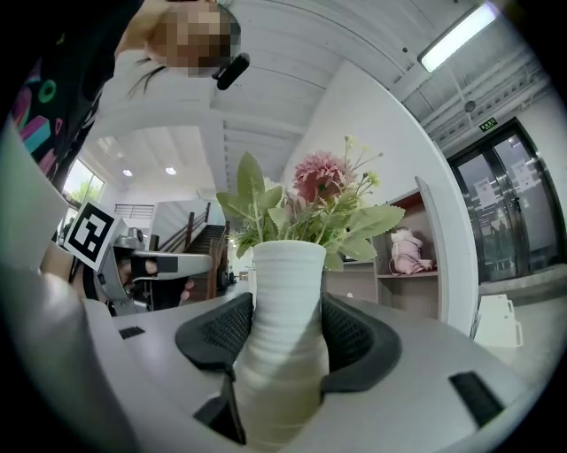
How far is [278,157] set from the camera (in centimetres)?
226.8

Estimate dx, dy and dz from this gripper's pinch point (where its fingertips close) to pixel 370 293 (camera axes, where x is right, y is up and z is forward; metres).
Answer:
(0.471, -0.317, 0.503)

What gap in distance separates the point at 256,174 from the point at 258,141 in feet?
7.354

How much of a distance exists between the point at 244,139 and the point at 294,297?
7.638ft

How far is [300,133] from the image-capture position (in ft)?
5.392

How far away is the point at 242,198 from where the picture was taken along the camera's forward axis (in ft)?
0.379

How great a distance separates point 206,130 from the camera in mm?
1460

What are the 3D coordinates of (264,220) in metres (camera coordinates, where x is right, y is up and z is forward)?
(-0.018, 0.004, 0.115)

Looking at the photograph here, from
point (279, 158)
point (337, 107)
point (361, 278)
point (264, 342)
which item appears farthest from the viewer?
point (279, 158)

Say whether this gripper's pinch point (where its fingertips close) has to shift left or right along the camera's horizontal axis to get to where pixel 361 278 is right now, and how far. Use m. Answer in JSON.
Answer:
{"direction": "right", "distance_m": 0.445}

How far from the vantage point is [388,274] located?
1.539 feet

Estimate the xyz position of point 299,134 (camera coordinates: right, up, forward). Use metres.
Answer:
(0.212, 1.302, 1.708)

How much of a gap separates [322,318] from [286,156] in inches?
99.21

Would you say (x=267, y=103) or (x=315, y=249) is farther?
(x=267, y=103)

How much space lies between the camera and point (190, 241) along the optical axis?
389.1 centimetres

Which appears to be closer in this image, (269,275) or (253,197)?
(269,275)

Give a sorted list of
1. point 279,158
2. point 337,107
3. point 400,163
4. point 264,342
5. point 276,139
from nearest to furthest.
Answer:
point 264,342 → point 400,163 → point 337,107 → point 276,139 → point 279,158

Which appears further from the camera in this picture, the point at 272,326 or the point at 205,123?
the point at 205,123

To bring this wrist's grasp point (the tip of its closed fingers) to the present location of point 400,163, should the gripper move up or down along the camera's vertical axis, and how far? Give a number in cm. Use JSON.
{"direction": "up", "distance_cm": 34.8}

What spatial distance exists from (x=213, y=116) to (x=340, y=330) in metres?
2.098

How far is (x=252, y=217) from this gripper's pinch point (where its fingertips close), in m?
0.065

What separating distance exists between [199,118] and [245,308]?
2.108 m

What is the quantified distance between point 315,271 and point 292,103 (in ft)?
6.315

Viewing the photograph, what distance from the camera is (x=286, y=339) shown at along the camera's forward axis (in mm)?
82

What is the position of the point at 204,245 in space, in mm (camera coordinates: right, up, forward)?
(-2550, -640, 3830)

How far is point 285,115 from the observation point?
1.441 m

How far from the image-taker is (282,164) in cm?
241.6
